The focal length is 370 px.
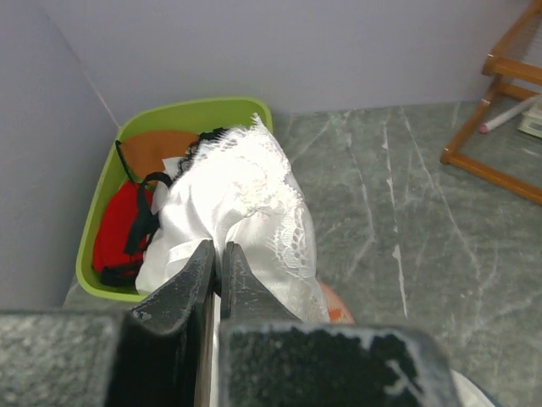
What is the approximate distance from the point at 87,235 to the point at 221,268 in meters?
0.472

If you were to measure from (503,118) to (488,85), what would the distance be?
77 mm

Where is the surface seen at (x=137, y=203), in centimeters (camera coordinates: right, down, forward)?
(-20.5, -0.1, 54.5)

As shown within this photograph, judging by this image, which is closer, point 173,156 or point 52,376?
point 52,376

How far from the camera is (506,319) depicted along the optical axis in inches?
17.87

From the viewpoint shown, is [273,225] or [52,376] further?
[273,225]

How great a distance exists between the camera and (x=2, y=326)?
3.1 centimetres

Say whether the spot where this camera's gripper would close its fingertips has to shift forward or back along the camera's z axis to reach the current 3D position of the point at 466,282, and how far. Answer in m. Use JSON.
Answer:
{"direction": "forward", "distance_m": 0.335}

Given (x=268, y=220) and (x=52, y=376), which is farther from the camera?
(x=268, y=220)

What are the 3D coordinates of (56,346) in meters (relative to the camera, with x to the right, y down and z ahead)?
(-0.019, 0.013, 0.031)

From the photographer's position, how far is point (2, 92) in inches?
18.89

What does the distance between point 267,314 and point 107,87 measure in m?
0.731

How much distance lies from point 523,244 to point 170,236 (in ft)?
1.662

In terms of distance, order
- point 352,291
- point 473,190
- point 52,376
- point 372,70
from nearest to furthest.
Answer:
point 52,376 → point 352,291 → point 473,190 → point 372,70

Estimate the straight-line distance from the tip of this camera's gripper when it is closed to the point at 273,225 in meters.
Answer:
0.023

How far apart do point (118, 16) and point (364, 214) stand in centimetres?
49.8

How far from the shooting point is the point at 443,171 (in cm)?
57.8

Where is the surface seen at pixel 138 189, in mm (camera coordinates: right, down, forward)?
(-209, -22, 560)

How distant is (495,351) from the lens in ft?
1.433

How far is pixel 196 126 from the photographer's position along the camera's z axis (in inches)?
26.29

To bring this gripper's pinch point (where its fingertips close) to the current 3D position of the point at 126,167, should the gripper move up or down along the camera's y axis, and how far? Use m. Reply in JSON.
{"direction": "up", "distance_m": 0.078}

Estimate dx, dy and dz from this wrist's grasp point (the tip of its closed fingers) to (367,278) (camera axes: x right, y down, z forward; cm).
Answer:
(14.8, 8.3, 35.6)

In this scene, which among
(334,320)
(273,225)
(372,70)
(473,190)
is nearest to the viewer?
(273,225)

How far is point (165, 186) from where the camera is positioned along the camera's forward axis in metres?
0.588

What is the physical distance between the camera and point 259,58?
2.009 ft

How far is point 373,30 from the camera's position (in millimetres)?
559

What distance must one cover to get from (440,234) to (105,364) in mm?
552
